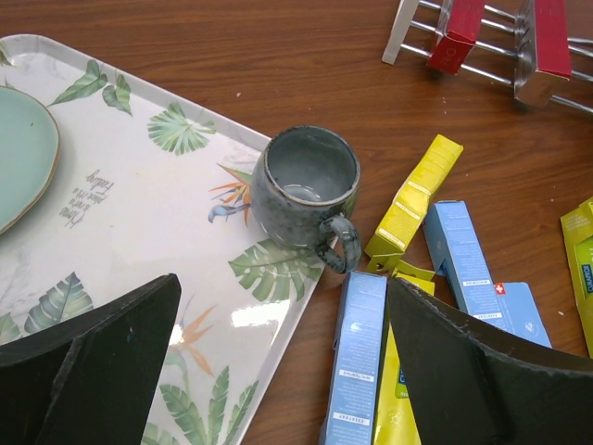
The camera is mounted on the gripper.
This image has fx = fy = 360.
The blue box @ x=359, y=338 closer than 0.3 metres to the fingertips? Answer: yes
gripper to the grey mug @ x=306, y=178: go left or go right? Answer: right
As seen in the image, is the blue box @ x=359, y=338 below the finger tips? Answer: yes
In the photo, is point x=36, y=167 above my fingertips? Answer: yes
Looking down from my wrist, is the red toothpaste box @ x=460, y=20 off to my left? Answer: no
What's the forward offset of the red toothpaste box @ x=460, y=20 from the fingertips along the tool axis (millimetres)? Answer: about 393 millimetres
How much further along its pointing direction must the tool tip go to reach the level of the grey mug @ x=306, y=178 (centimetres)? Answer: about 19.6 centimetres
